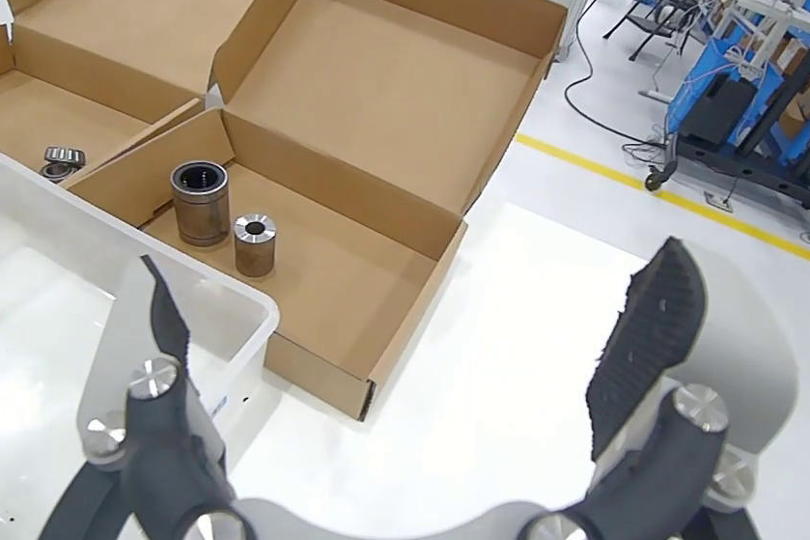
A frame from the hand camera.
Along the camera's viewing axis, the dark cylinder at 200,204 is 42.4 centimetres out.
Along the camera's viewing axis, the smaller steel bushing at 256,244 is 41.8 centimetres out.
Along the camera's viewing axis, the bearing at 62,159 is 47.3 centimetres out.
